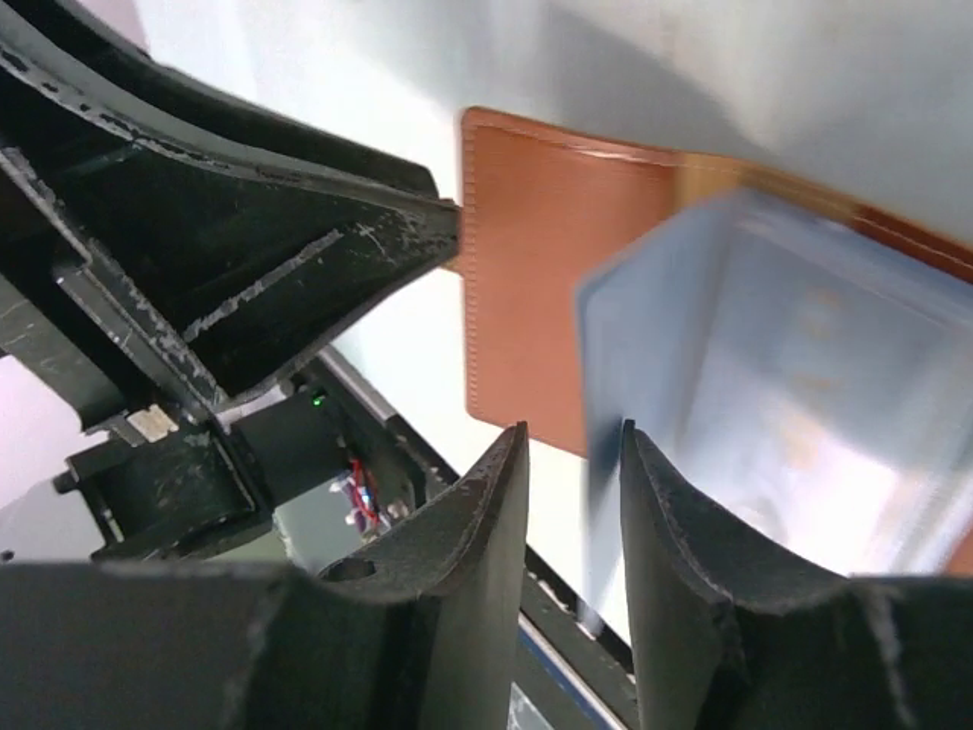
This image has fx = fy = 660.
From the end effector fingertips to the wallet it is 6.9 centimetres.
